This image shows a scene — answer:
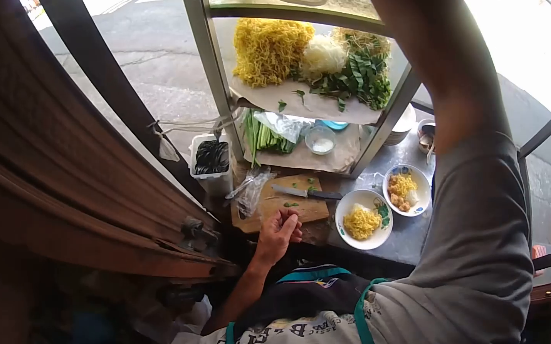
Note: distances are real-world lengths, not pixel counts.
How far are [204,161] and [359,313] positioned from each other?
0.501 m

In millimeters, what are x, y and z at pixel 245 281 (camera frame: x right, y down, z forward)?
(-62, 232, 460)

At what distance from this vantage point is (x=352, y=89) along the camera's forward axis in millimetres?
492

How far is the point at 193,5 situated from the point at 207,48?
0.297ft

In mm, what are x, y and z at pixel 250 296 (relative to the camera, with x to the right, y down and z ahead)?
(-51, 265, 452)

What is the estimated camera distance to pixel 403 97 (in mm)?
393

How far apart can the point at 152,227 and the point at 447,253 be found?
427 mm

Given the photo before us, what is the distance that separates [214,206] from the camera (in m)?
0.722

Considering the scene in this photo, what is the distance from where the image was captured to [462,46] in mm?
127

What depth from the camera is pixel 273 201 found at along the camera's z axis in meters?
0.699

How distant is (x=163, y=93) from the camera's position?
2726 millimetres

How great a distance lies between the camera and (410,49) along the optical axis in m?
0.170

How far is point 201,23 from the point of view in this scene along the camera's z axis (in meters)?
0.305

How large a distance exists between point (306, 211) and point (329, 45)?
458 millimetres

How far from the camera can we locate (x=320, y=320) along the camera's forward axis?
0.252 metres

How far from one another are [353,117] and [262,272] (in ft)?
1.246

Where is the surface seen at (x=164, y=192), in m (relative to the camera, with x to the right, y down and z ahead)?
(-0.204, 0.042, 0.406)
